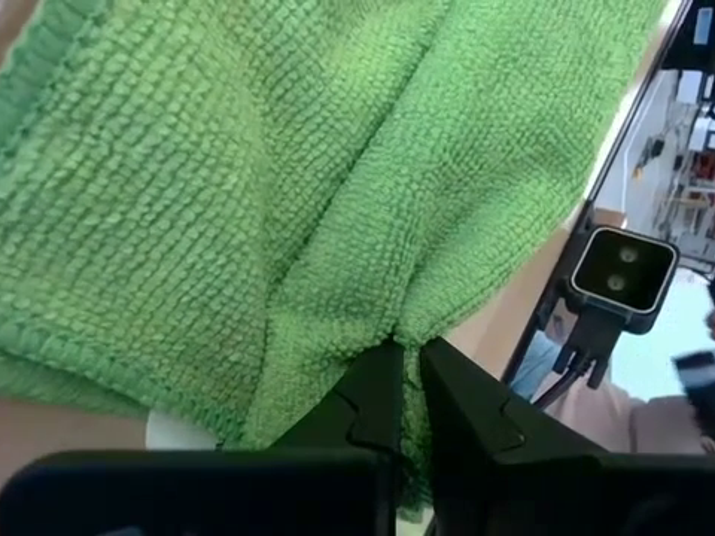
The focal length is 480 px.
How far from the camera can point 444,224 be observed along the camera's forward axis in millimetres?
109

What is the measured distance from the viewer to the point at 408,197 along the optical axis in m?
0.101

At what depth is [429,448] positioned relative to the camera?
86 mm

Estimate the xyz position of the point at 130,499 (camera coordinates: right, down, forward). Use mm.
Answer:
(-17, 17, 35)

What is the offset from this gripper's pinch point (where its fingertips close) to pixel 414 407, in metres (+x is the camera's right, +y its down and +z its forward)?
(-0.003, 0.006, -0.019)

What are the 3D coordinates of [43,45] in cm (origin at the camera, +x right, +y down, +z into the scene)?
(-4.2, -3.0, 6.6)

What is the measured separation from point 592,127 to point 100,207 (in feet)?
0.361

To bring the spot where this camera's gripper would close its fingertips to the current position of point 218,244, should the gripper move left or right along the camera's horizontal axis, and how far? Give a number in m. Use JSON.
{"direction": "left", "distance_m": 0.038}

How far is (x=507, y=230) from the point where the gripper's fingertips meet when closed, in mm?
35

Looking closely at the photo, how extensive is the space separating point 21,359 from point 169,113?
0.148 ft

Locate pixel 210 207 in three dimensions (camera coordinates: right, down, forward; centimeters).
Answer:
(-2.5, -1.0, 8.3)

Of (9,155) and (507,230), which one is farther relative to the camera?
(507,230)

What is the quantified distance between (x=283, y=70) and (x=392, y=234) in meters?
0.038

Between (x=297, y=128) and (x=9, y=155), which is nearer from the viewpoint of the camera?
(x=9, y=155)

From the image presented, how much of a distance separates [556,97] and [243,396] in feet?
0.325

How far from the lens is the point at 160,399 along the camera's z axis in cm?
9.0

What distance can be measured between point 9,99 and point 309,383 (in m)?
0.068

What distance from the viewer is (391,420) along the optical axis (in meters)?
0.066

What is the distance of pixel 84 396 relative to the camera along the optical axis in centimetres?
8.6

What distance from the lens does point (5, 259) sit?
72 mm

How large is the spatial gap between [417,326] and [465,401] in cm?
2.9

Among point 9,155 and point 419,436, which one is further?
point 419,436

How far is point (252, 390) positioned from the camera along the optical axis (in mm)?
101

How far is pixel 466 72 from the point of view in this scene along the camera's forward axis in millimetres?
107
